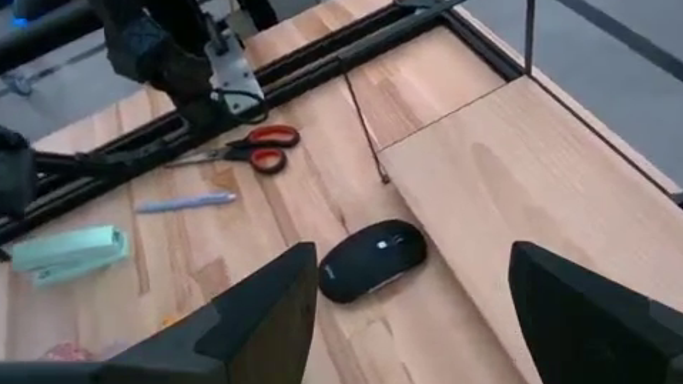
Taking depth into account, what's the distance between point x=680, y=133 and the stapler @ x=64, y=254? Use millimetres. 1667
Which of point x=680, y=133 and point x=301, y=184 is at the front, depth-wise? point x=301, y=184
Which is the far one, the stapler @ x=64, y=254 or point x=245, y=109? point x=245, y=109
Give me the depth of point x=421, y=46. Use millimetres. 669
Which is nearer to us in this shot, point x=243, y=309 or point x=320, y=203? point x=243, y=309
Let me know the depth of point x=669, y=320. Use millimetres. 64
